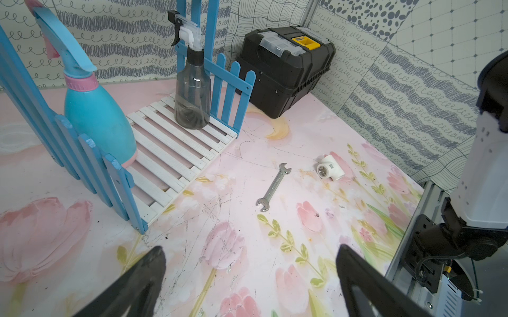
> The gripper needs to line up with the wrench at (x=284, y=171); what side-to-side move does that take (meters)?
right: 0.087 meters
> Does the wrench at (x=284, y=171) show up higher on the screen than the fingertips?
yes
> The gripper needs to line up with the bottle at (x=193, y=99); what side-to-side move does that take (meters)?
left: 0.120 meters
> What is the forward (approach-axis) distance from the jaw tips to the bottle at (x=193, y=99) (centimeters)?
approx. 32.0 centimeters
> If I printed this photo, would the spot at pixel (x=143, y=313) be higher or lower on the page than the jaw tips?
lower
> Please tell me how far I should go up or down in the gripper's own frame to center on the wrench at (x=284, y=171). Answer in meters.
down: 0.151 meters
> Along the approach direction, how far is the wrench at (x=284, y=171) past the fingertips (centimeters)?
approx. 32.3 centimeters
